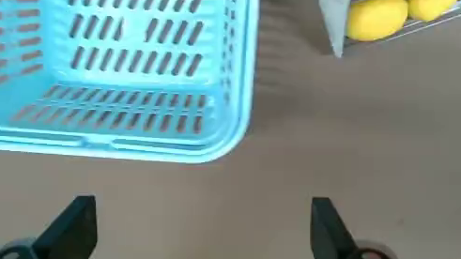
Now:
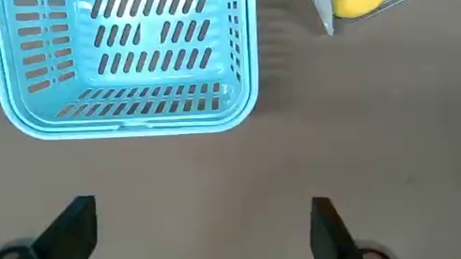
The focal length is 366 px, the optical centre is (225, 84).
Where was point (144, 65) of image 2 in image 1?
[123, 64]
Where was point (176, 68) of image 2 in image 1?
[159, 73]
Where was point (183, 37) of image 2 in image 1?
[171, 38]
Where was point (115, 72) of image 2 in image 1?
[90, 69]
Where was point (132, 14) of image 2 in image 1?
[116, 5]
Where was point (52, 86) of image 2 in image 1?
[10, 81]
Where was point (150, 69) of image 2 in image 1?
[130, 70]
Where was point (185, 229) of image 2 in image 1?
[151, 247]
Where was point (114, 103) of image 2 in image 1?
[82, 109]
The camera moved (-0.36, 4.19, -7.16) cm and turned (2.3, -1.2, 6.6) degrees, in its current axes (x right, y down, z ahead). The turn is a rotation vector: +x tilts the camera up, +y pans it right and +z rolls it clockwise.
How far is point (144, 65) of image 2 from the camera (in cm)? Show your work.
Match in image 1: (123, 64)
Lens distortion: small
Corrected for the turn = (123, 64) rotated by (-2.3, 1.2, -6.6) degrees = (131, 90)
Parallax in y = 90 − 65 = 25 px
Pixels from centre = 90 − 84 = 6 px
Depth = (focal length × move down − pixels from centre × move ahead) / parallax = (366 × 4.19 − 6 × (-7.16)) / 25 = (1533.54 − (-42.96)) / 25 = 1576.5 / 25 = 63.1 cm
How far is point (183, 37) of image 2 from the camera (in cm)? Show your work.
Match in image 1: (171, 38)
Lens distortion: small
Corrected for the turn = (171, 38) rotated by (-2.3, 1.2, -6.6) degrees = (175, 59)
Parallax in y = 59 − 37 = 22 px
Pixels from centre = 59 − 84 = -25 px
Depth = (focal length × move down − pixels from centre × move ahead) / parallax = (366 × 4.19 − (-25) × (-7.16)) / 22 = (1533.54 − 179) / 22 = 1354.54 / 22 = 61.6 cm
